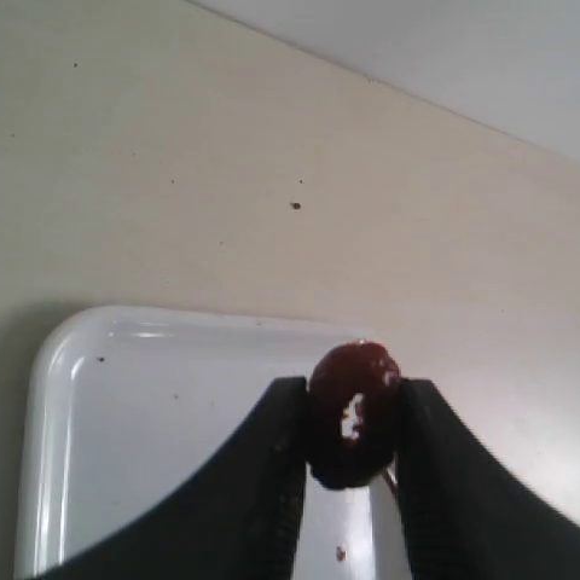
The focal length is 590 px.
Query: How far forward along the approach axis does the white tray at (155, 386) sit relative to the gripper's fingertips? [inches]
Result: 4.9 in
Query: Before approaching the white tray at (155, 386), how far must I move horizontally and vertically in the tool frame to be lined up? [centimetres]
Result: left 8.7 cm, down 7.0 cm
